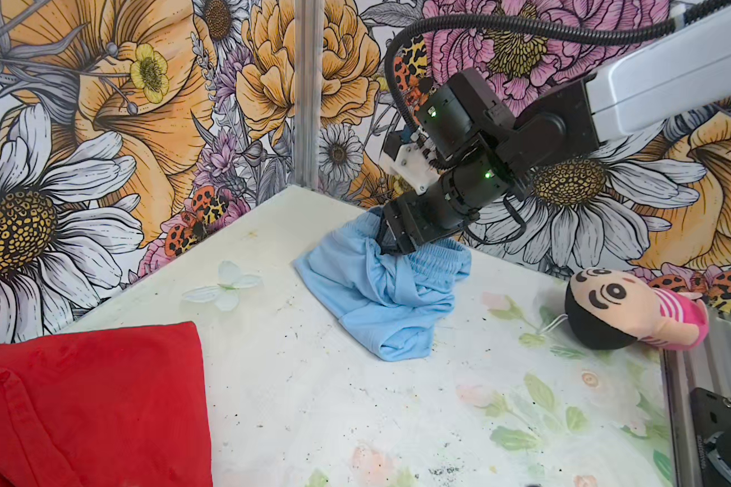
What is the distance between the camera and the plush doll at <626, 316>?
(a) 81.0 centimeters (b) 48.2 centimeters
b
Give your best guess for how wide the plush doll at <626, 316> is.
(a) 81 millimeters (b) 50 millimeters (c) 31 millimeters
a
